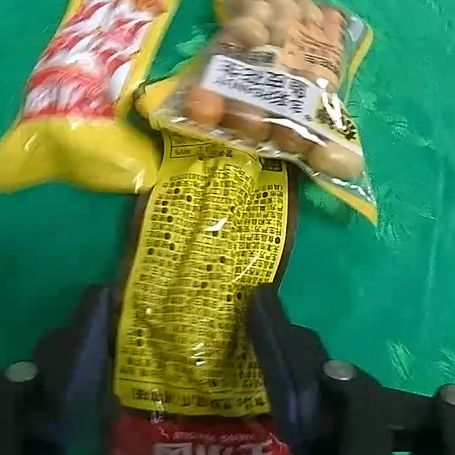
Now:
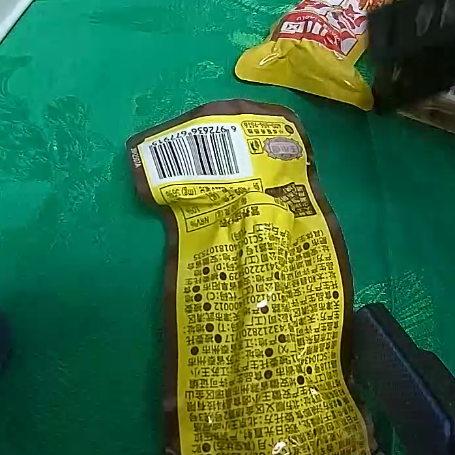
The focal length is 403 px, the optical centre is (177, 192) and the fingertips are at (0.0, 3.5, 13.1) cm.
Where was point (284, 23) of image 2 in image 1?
[29, 93]
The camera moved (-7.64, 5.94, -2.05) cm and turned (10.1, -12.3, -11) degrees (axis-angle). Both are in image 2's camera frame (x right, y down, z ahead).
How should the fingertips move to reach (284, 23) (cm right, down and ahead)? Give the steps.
In image 1: (29, 93)
Lens distortion: too large to triangulate
Depth: about 17.4 cm
Right of the camera: about 5.1 cm
Down from the camera: about -8.0 cm
Offset = (right, down, depth) - fingertips = (5.1, -8.0, 17.4) - (0.0, 3.5, 13.1) = (5.1, -11.5, 4.3) cm
Is that point where the fingertips would close? no
